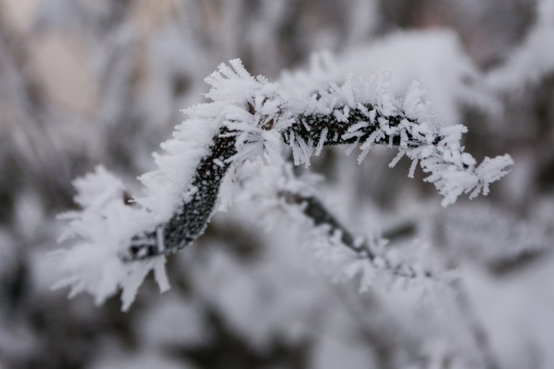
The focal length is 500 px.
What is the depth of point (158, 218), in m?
0.100
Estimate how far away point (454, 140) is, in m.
0.092
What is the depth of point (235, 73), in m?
0.094
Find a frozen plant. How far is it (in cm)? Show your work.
Position in the image: (254, 139)
Endpoints: (67, 229), (465, 129)
Size in the image = sqrt((465 - 67)^2 + (229 - 129)^2) = 410 px
Physical size ≈ 7.8 cm
Distance from the camera = focal length * physical size / size in the image = 500 * 7.8 / 410 = 9.5 cm
